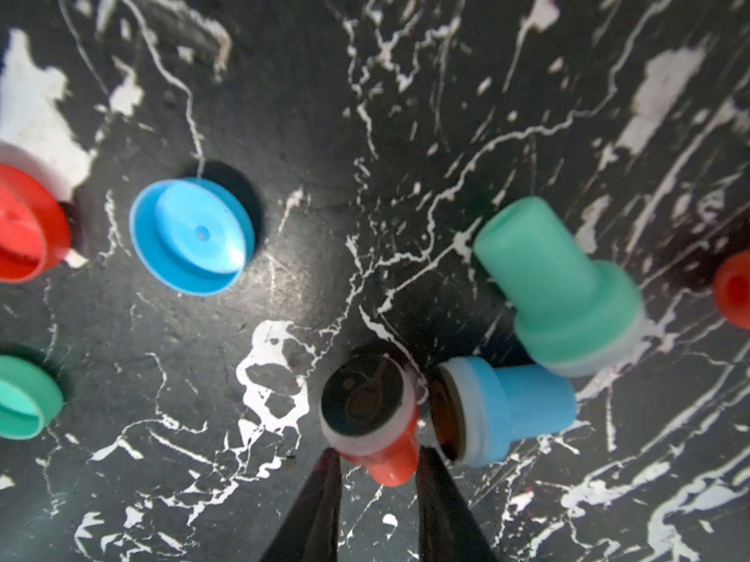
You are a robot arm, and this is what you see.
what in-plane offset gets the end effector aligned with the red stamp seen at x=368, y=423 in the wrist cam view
Roughly 0.4 centimeters to the left and 2.5 centimeters up.

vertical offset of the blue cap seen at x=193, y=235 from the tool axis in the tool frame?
The TCP, moving up or down in the gripper's frame to center on the blue cap seen at x=193, y=235, needs to go 6.3 centimeters up.

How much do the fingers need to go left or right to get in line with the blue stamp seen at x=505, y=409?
For the blue stamp seen at x=505, y=409: 3.1 centimeters to the right.

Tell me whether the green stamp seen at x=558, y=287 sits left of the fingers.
No

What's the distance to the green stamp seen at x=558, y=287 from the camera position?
I'd estimate 6.7 centimeters.

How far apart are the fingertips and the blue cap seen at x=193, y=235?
8.0 centimeters away.

